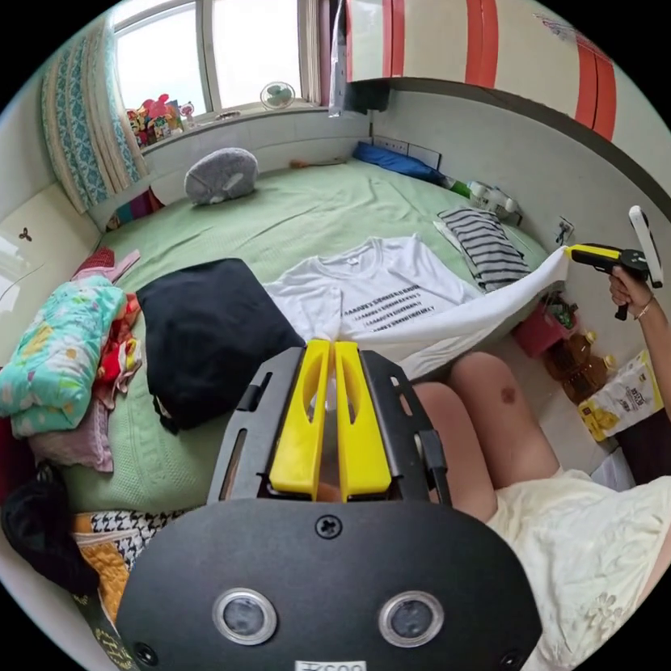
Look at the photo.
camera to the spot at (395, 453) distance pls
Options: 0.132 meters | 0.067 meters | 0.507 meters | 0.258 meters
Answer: 0.067 meters
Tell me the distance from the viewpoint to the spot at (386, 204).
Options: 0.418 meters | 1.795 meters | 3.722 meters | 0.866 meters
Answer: 0.866 meters
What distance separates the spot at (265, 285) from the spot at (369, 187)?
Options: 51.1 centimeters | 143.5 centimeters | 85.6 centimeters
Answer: 85.6 centimeters
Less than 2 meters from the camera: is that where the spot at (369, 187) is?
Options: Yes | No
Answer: Yes
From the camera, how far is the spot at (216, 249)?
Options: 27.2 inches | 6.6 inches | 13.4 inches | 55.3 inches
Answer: 27.2 inches
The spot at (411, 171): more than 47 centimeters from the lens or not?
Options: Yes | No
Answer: Yes
